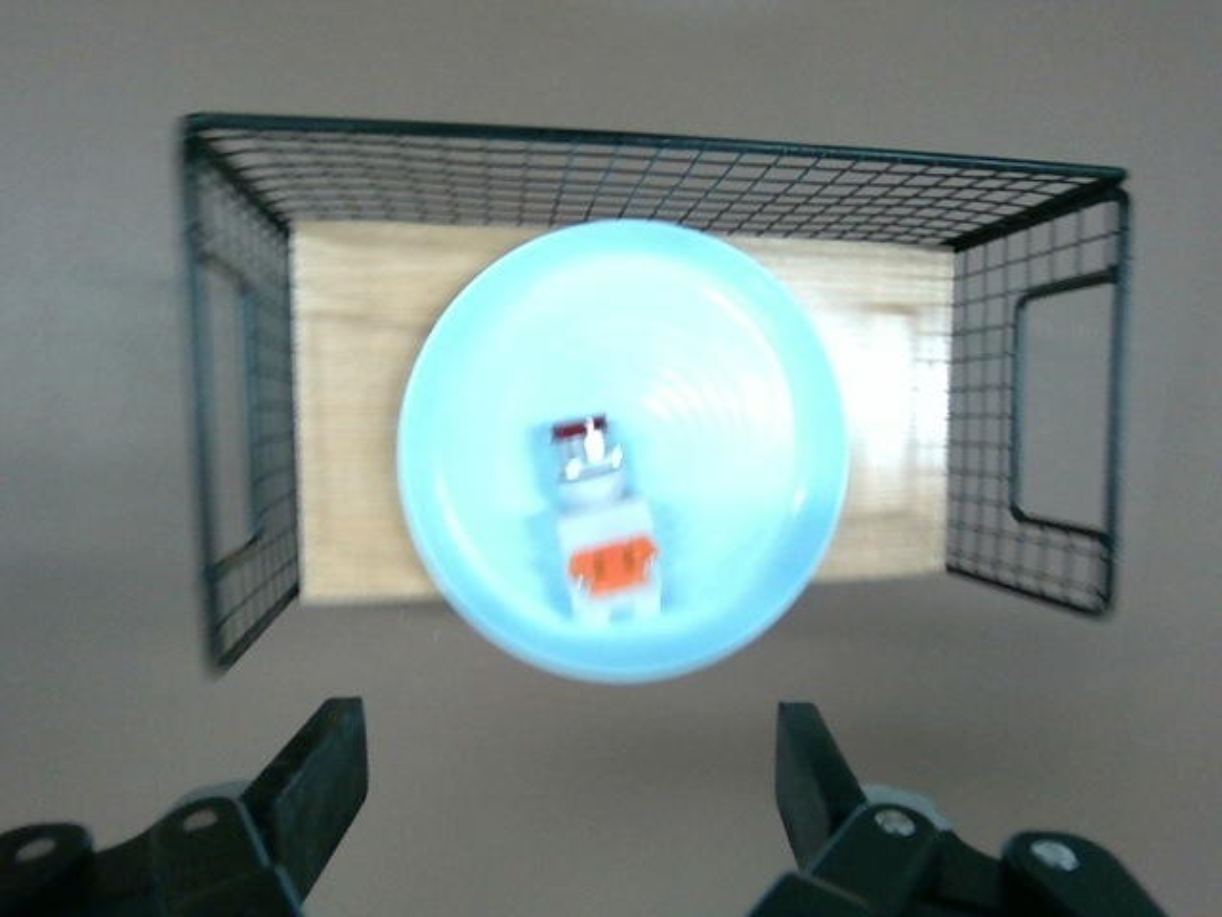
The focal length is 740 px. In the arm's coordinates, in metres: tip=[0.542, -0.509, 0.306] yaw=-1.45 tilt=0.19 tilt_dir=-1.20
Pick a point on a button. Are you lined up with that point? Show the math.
Button: at (596, 518)
Going straight down, the gripper lands at: (530, 606)
Offset right in the picture: about 0.025 m
Offset up in the picture: about 0.037 m
Picture right, in the arm's axes = (cos(yaw), sin(yaw)) = (cos(-1.45), sin(-1.45)) = (0.121, -0.993)
Picture up, in the arm's axes = (-sin(yaw), cos(yaw)) = (0.993, 0.121)
Move = offset right * picture right + offset up * picture up = 0.025 * (0.121, -0.993) + 0.037 * (0.993, 0.121) = (0.040, -0.020) m
Goal = tip + move = (0.542, -0.509) + (0.040, -0.020) = (0.582, -0.529) m
Length of the move = sqrt(0.040^2 + (-0.020)^2) = 0.045 m
Lined up (within 0.02 m)? 0.045 >= 0.02, so no
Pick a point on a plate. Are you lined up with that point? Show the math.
Plate: at (726, 423)
Going straight down, the gripper lands at: (530, 606)
Offset right in the picture: about 0.086 m
Offset up in the picture: about 0.074 m
Picture right, in the arm's axes = (cos(yaw), sin(yaw)) = (cos(-1.45), sin(-1.45)) = (0.121, -0.993)
Picture up, in the arm's axes = (-sin(yaw), cos(yaw)) = (0.993, 0.121)
Move = offset right * picture right + offset up * picture up = 0.086 * (0.121, -0.993) + 0.074 * (0.993, 0.121) = (0.084, -0.076) m
Goal = tip + move = (0.542, -0.509) + (0.084, -0.076) = (0.626, -0.585) m
Length of the move = sqrt(0.084^2 + (-0.076)^2) = 0.113 m
Lined up (within 0.02 m)? 0.113 >= 0.02, so no
